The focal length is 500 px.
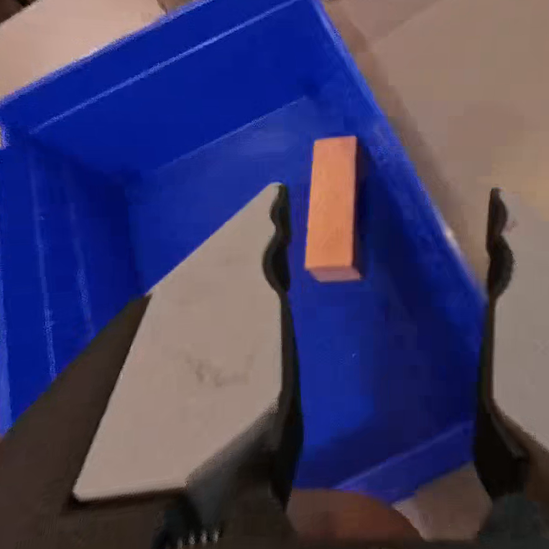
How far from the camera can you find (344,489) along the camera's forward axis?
24.4 cm

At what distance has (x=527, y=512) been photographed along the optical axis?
0.183 feet

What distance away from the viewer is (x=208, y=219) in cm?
38.2

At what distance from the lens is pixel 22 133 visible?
1.185 feet

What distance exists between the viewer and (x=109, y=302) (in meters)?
0.351

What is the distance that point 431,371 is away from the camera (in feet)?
0.920

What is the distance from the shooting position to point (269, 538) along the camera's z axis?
0.198ft

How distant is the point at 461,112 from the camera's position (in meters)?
0.326

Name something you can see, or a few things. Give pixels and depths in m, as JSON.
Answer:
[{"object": "blue bin", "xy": [65, 257], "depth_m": 0.339}]
